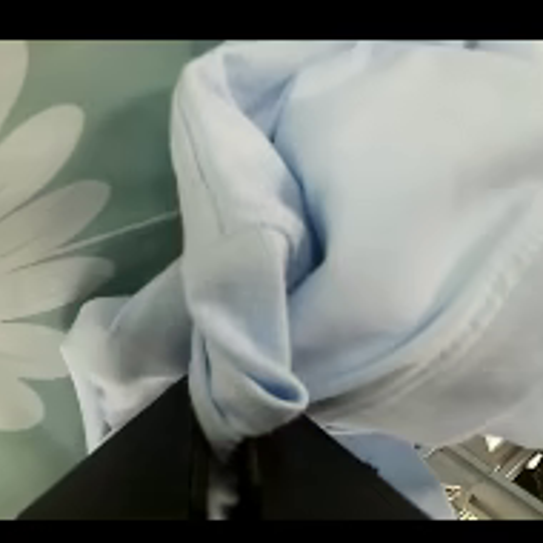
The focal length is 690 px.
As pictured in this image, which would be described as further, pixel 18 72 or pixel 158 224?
pixel 158 224

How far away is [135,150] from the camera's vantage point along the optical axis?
0.16 metres

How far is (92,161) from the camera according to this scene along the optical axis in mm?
154

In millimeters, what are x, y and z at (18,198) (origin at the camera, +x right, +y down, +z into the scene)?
(-54, -16, 145)

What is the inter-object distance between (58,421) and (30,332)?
0.102ft

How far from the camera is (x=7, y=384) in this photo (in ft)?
0.53

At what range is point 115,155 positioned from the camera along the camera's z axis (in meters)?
0.16

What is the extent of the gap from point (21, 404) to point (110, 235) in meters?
0.05

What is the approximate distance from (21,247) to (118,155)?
30 mm

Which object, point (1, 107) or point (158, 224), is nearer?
point (1, 107)

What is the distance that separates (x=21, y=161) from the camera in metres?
0.14

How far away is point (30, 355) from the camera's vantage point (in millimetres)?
164

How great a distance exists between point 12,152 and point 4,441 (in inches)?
2.96

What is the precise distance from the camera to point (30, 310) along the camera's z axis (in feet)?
0.52

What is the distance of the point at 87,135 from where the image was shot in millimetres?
150

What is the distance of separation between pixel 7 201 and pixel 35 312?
0.097 feet

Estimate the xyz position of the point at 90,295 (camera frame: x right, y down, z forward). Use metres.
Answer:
(-0.045, 0.006, 0.170)

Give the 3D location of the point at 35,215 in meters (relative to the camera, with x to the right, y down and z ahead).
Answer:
(-0.052, -0.012, 0.150)

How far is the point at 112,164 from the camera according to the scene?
158mm
